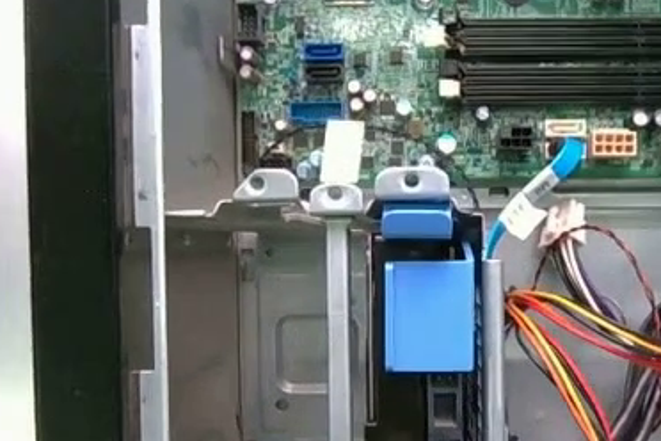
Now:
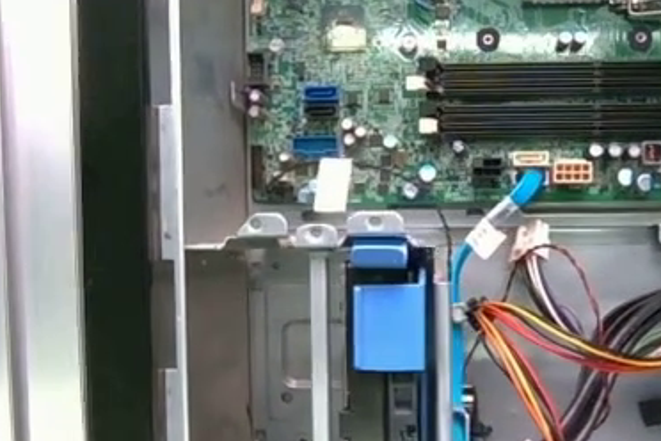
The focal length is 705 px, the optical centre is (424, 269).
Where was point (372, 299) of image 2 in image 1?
[407, 280]
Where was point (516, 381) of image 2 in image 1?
[559, 382]
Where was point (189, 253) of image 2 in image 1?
[170, 222]
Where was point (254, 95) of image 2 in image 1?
[246, 52]
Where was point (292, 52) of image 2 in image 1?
[289, 5]
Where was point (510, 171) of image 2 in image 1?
[541, 143]
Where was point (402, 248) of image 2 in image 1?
[446, 213]
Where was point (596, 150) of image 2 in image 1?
[640, 118]
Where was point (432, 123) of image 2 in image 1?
[453, 85]
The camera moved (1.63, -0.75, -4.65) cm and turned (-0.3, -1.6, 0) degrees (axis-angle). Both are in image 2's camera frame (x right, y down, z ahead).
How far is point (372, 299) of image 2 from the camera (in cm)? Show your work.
In image 1: (407, 280)
Lens distortion: small
Corrected for the turn = (407, 280) rotated by (0.3, 1.6, 0) degrees = (427, 276)
Shift in x = 427 - 372 = 55 px
Pixels from centre = 427 - 424 = 3 px
Depth = (focal length × move right - pixels from centre × move ahead) / shift = (705 × 1.63 - 3 × (-4.65)) / 55 = (1149.15 - (-13.95)) / 55 = 1163.1 / 55 = 21.1 cm
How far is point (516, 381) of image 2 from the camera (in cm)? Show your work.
In image 1: (559, 382)
Lens distortion: small
Corrected for the turn = (559, 382) rotated by (0.3, 1.6, 0) degrees = (579, 379)
Shift in x = 579 - 516 = 63 px
Pixels from centre = 579 - 424 = 155 px
Depth = (focal length × move right - pixels from centre × move ahead) / shift = (705 × 1.63 - 155 × (-4.65)) / 63 = (1149.15 - (-720.75)) / 63 = 1869.9 / 63 = 29.7 cm
